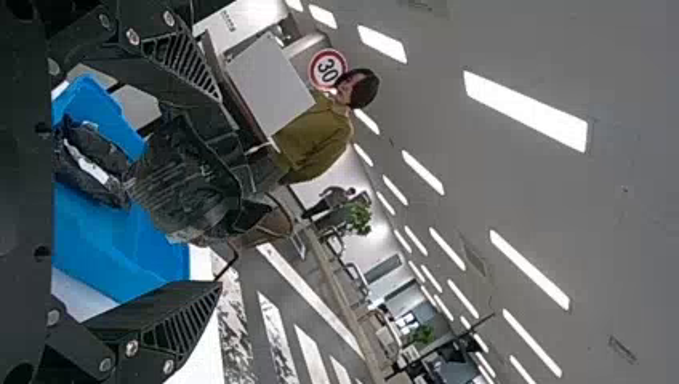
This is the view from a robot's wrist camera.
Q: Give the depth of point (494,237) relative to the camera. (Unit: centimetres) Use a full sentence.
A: The depth of point (494,237) is 468.9 cm.
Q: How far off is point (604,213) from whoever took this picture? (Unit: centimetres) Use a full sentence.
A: Point (604,213) sits 262.3 cm from the camera.
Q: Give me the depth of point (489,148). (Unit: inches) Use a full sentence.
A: The distance from the camera to point (489,148) is 147.5 in.
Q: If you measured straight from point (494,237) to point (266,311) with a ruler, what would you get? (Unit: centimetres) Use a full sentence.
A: Going straight from point (494,237) to point (266,311) covers 315.5 cm.
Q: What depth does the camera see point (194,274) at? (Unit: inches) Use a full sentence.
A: The depth of point (194,274) is 25.9 in.
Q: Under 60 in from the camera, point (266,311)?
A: no
